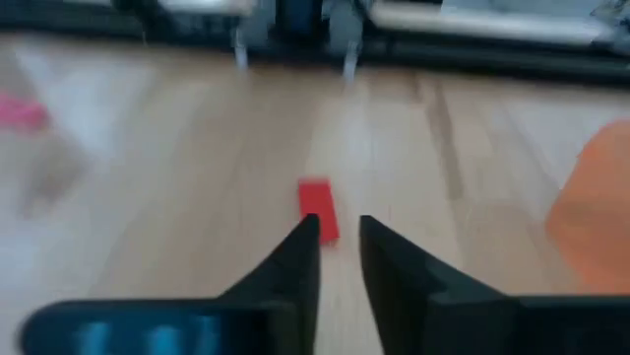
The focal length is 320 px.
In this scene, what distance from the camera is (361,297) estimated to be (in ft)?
0.522

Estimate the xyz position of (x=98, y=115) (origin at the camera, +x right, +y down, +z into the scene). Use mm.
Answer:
(-178, -50, 260)

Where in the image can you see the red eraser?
(317, 208)

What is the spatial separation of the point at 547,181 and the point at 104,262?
0.935 feet

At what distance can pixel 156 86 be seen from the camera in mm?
296

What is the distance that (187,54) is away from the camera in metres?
0.344

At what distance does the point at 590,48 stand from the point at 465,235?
1.046 feet

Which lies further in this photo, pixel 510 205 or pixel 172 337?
pixel 510 205

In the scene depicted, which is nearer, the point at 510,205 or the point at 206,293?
the point at 206,293

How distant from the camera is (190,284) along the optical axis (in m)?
0.161

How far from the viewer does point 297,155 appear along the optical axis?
0.767 ft

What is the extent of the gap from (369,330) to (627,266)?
0.118m

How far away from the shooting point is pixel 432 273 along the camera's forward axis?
66 millimetres

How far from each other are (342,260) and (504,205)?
0.116 metres

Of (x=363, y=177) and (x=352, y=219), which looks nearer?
(x=352, y=219)

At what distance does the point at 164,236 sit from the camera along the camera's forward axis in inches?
7.11

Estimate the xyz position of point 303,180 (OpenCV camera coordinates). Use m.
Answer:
(-0.007, 0.003, 0.207)

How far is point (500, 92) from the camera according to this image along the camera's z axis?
1.012 ft
